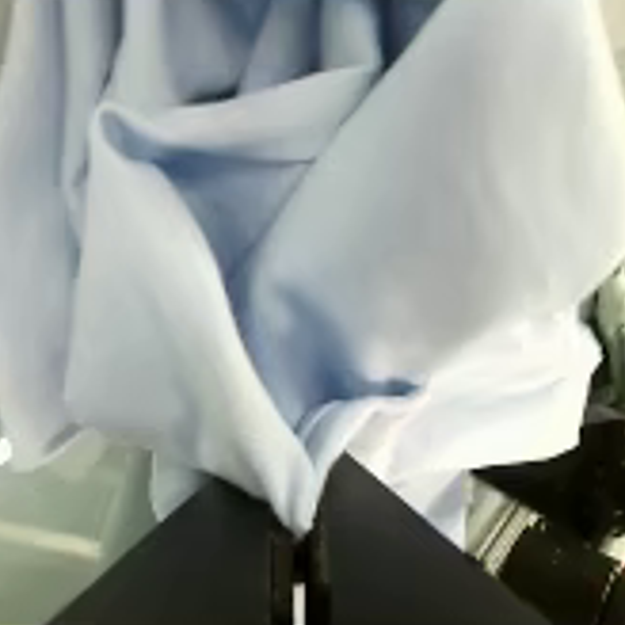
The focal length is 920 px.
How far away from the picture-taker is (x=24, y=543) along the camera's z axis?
23.1cm

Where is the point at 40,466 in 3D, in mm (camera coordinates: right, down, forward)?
(-67, 38, 224)

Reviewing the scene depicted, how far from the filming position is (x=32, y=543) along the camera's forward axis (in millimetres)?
233

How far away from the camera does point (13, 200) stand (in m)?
0.184

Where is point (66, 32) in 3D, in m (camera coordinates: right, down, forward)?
(-0.049, -0.056, 0.183)

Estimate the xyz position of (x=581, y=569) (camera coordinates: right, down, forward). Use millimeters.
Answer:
(194, 186, 658)

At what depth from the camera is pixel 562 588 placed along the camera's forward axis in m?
0.652

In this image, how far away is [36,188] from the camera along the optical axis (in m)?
0.188

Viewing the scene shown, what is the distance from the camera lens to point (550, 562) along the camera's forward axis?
0.667m

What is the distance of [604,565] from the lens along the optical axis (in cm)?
65.8

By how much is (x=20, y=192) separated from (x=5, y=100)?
1.8cm

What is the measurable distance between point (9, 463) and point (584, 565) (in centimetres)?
54.0

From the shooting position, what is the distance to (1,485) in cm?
21.9

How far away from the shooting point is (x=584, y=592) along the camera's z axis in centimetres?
64.5
